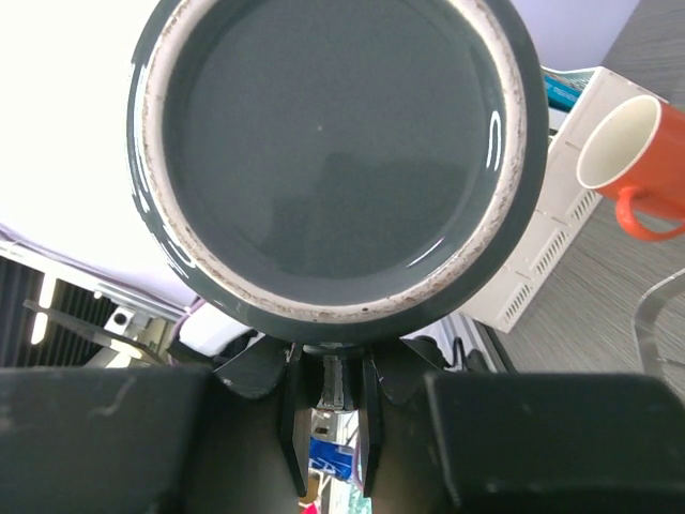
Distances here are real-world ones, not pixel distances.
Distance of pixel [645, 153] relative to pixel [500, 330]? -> 31.1 cm
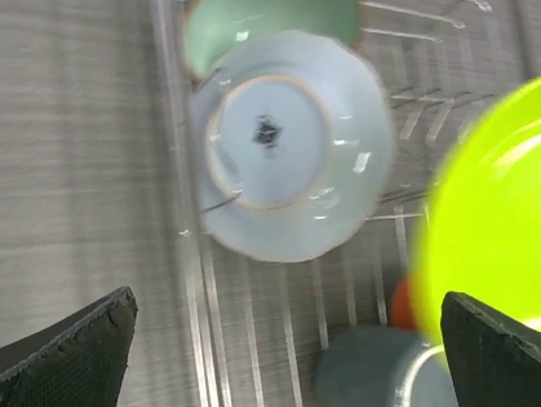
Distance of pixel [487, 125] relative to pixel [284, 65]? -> 15.6 cm
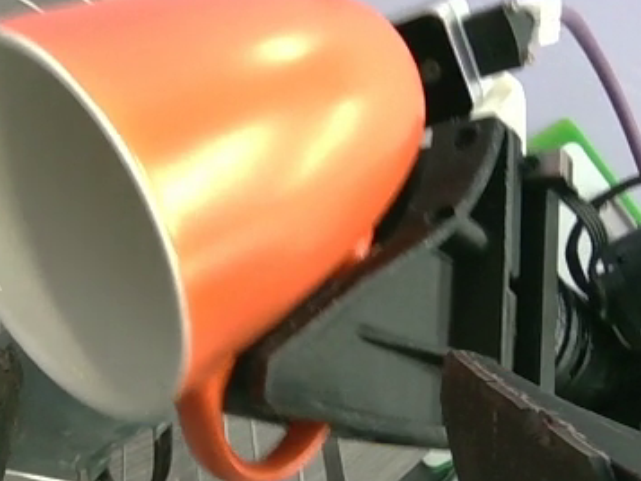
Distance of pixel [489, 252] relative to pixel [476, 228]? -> 0.8 cm
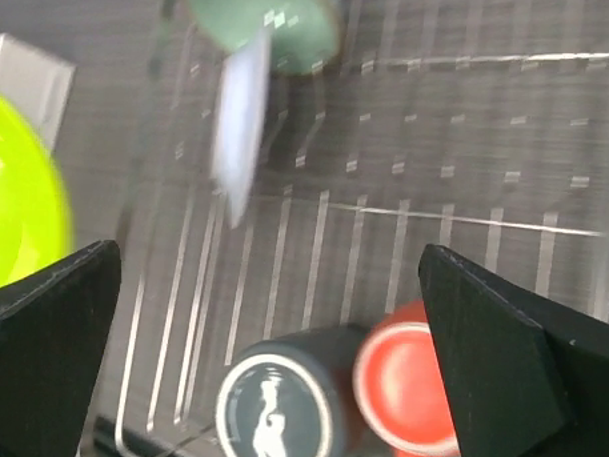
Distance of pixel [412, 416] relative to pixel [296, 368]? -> 7.0 cm
